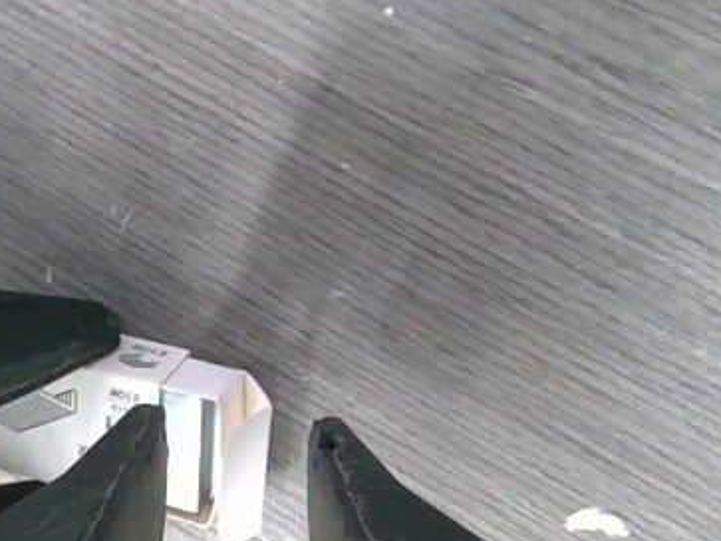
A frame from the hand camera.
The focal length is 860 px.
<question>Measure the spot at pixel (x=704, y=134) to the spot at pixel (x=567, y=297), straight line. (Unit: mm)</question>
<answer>32</answer>
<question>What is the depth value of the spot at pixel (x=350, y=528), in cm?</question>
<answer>9.1</answer>
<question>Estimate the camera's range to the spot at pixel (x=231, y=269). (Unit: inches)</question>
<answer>6.4</answer>
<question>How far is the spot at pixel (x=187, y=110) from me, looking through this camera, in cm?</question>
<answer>15.3</answer>
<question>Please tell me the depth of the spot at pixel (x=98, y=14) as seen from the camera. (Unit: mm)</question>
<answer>151</answer>
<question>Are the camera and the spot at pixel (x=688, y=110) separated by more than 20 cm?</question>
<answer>No</answer>
